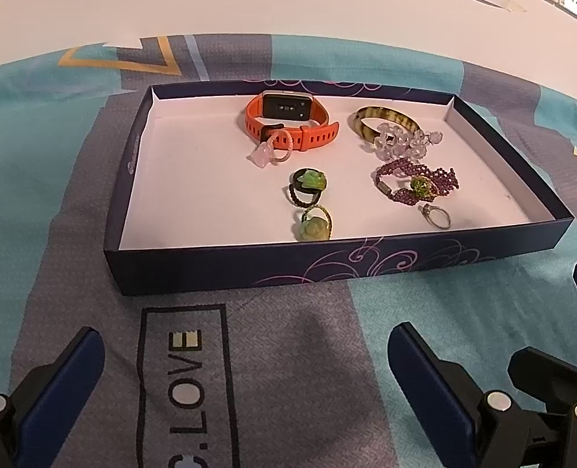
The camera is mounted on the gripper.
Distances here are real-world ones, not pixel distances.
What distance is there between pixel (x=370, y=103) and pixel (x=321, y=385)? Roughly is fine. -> Estimated: 257 mm.
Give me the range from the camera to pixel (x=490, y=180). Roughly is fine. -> Maybe 267 mm.
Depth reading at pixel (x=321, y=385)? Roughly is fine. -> I'd say 139 mm.
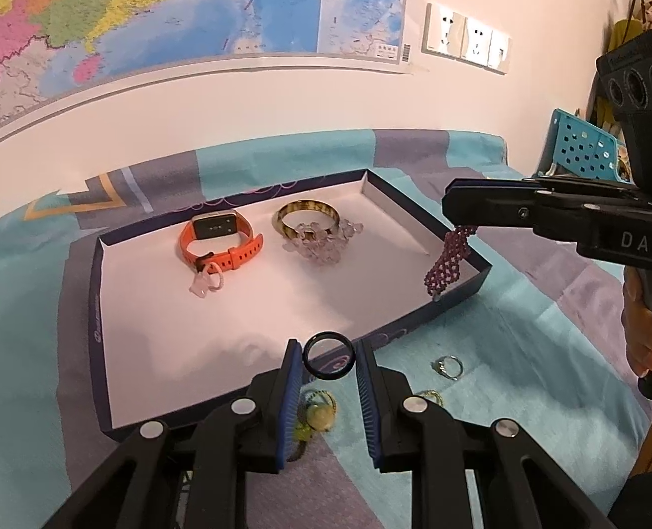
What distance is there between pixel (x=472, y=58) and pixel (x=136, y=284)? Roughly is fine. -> Estimated: 602 mm.
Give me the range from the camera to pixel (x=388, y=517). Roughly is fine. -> Maybe 119 mm.
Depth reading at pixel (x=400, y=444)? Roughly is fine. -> I'd say 67 mm.
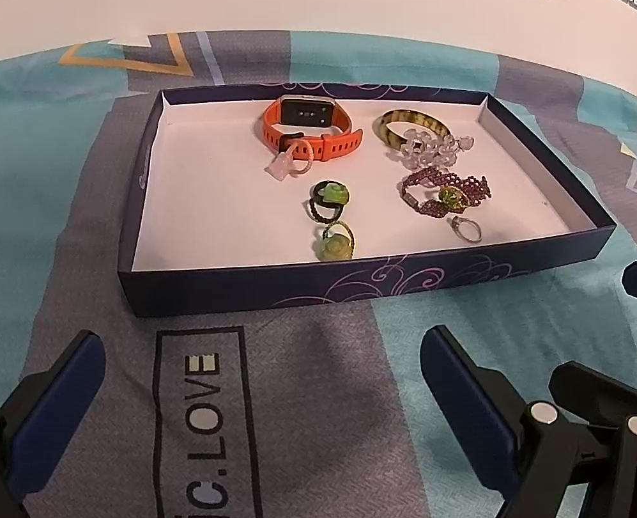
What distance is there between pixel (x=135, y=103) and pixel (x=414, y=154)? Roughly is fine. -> Estimated: 239 mm.
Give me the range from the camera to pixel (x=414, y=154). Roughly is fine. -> Maybe 266 mm.
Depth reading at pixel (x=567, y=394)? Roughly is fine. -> I'd say 114 mm.
